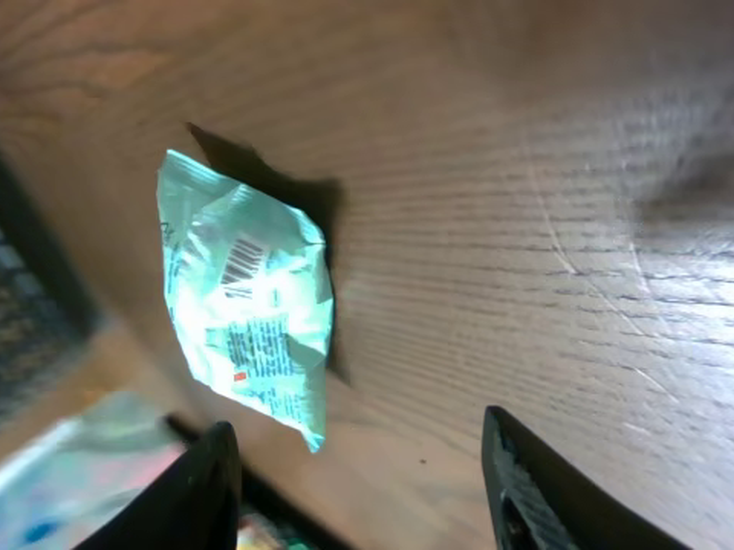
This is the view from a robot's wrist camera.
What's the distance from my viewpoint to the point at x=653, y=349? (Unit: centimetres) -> Estimated at 11.4 cm.
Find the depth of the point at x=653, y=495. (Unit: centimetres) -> Estimated at 14.1 cm.
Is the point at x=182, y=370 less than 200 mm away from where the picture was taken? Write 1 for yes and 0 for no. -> 0
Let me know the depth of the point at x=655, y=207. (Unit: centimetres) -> About 9.6 cm from the camera.
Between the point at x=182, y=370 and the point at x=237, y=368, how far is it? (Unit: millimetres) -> My estimate is 297 mm.
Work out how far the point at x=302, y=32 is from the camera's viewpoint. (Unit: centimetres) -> It's about 12.9 cm away.
